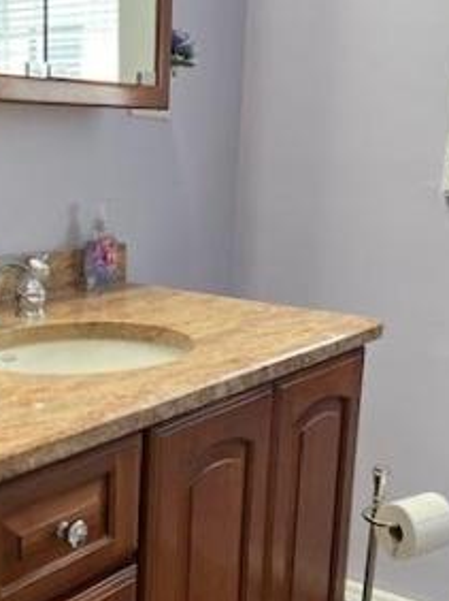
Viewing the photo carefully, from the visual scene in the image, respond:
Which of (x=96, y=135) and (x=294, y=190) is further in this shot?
(x=294, y=190)

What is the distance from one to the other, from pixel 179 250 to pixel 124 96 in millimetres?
438

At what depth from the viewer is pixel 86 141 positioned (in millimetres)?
1727

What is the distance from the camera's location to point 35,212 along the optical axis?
163cm

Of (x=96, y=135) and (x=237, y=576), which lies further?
(x=96, y=135)

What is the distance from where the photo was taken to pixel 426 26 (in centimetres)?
192

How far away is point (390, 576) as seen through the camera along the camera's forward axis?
6.84 feet

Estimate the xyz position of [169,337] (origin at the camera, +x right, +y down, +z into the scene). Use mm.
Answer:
(-85, 57, 1441)

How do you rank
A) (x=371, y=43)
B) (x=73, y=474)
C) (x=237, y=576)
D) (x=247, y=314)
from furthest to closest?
(x=371, y=43) → (x=247, y=314) → (x=237, y=576) → (x=73, y=474)

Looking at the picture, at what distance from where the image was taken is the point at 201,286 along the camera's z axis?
2.10m

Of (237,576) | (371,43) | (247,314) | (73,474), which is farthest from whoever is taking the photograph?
(371,43)

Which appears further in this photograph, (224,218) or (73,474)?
(224,218)

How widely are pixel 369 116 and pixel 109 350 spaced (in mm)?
849

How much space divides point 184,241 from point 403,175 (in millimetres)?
464

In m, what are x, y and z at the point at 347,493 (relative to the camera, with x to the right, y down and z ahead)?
(0.21, 0.32, 1.59)

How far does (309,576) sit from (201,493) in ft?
1.39

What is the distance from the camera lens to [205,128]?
6.72ft

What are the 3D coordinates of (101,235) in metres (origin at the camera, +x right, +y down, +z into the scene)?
(-0.23, -0.12, 1.73)

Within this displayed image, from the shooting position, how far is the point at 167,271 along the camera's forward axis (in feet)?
6.52

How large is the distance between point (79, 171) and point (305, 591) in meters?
0.83

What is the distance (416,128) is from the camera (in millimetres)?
1959

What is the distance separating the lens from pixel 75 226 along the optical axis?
67.8 inches

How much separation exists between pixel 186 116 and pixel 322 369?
760 millimetres
